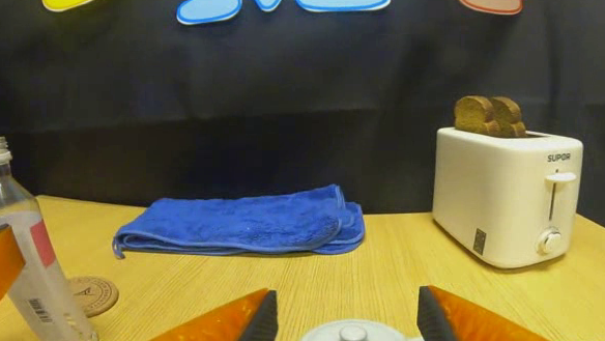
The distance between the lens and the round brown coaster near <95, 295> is 25.7 cm.
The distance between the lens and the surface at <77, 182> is 55.4 cm.
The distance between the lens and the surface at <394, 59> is 45.0 cm.
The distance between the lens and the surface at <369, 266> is 34.4 cm.
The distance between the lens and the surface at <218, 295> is 29.3 cm.
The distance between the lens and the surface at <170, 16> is 44.7 cm.
